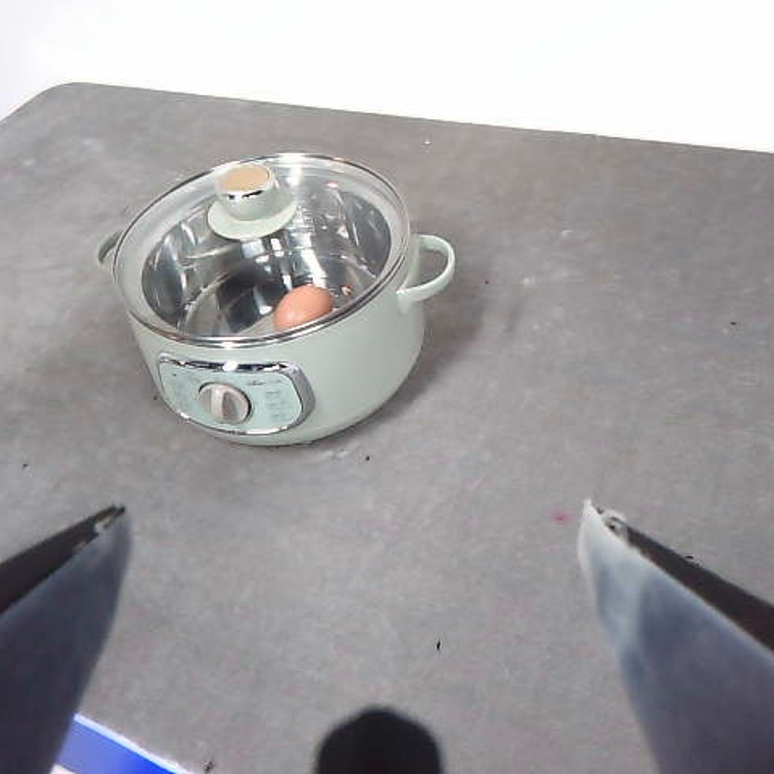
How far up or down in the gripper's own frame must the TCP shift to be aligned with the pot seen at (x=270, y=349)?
8.7 centimetres down
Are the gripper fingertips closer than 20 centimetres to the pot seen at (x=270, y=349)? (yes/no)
no
